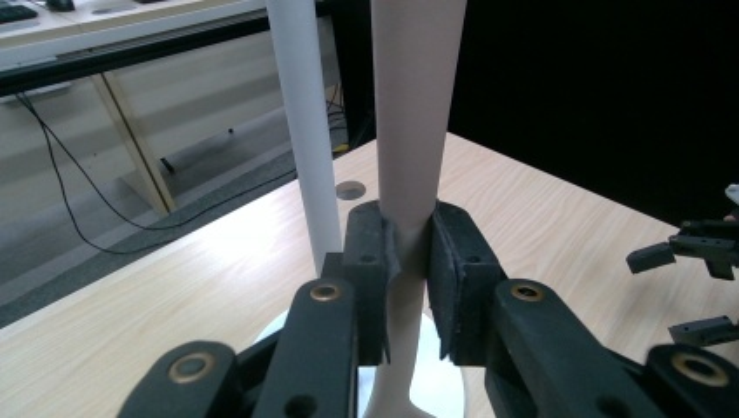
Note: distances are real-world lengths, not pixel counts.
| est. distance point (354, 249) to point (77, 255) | 70.5 inches |
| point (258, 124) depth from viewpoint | 88.0 inches |
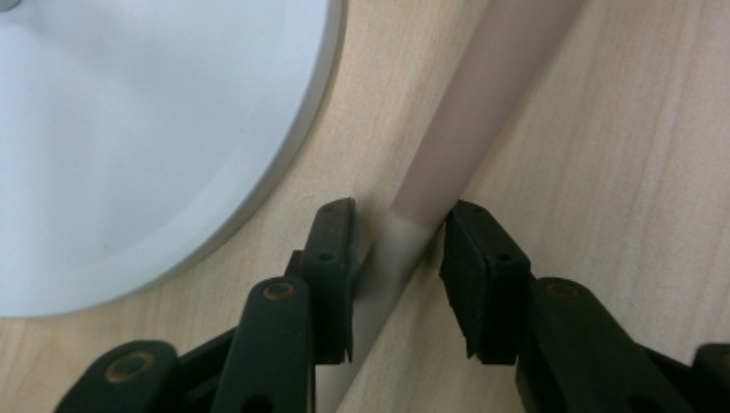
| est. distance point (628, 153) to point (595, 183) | 0.5 inches |
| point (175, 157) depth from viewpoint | 4.4 inches |
